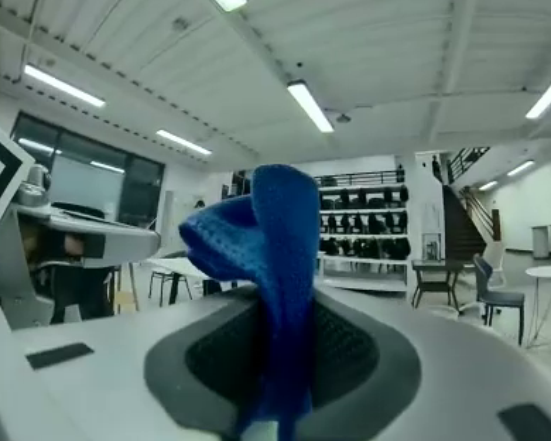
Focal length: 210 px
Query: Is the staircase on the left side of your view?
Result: No, it's on the right.
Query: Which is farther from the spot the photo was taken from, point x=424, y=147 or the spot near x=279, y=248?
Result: Point x=424, y=147
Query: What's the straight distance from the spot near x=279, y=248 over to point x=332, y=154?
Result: About 4.14 meters
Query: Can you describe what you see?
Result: A blue piece of fabric stands up in front of a dark opening in a pale surface, with a large white room behind it containing shelves of dark items, tables, chairs and a staircase.
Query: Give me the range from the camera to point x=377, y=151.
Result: About 3.42 meters
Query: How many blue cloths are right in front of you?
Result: There is one blue cloth.
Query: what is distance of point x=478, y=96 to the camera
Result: About 1.67 meters
